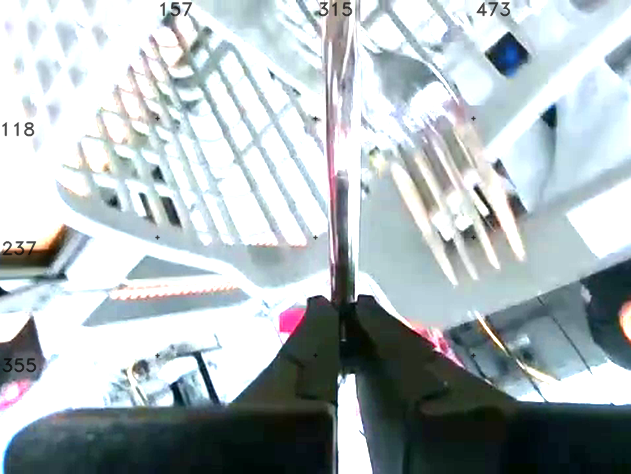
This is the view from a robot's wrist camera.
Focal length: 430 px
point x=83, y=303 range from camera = 2.24 meters
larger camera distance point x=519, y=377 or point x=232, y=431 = Point x=519, y=377
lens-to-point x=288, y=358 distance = 0.07 meters
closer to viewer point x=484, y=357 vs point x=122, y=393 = Point x=484, y=357
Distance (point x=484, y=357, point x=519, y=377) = 0.18 meters
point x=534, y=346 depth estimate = 2.18 meters
